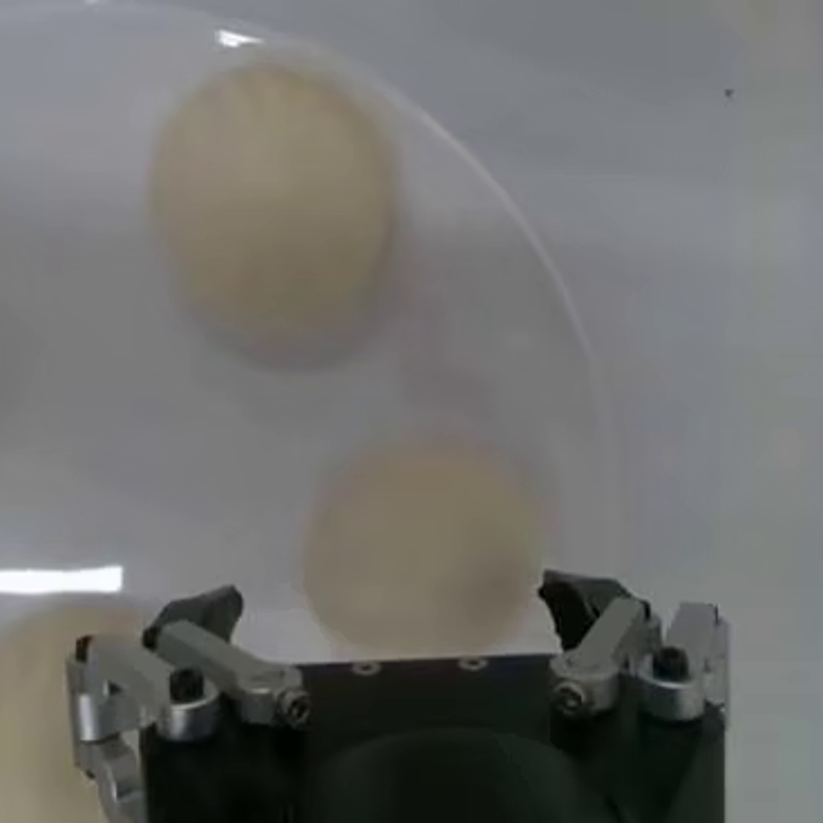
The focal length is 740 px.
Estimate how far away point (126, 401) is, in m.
0.254
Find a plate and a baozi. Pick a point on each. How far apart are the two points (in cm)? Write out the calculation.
Plate: pixel (81, 448), depth ≈ 25.0 cm
Baozi: pixel (428, 542), depth ≈ 27.1 cm
Gap across the image ≈ 12.4 cm
Depth gap = 27.1 - 25.0 = 2.1 cm
Straight-line distance = √(gap across the image² + depth gap²) = √(12.4² + 2.1²) = 12.6 cm
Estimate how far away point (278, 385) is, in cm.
26.4
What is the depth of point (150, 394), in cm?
25.5
